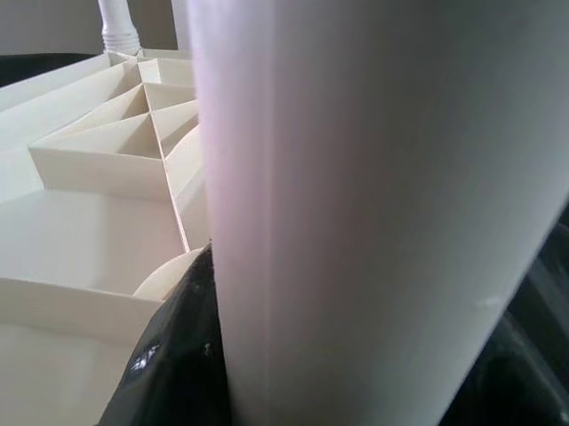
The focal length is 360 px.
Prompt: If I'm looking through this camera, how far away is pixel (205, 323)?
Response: 62 mm

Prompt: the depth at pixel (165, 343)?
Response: 59 mm

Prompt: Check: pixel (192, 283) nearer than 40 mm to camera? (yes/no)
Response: no

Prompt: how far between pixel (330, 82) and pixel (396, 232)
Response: 22 mm

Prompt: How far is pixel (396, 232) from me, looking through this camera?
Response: 50 mm

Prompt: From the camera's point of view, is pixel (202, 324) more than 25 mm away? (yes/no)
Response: yes

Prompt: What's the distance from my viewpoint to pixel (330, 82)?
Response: 44 mm

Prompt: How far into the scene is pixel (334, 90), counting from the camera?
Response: 44 mm

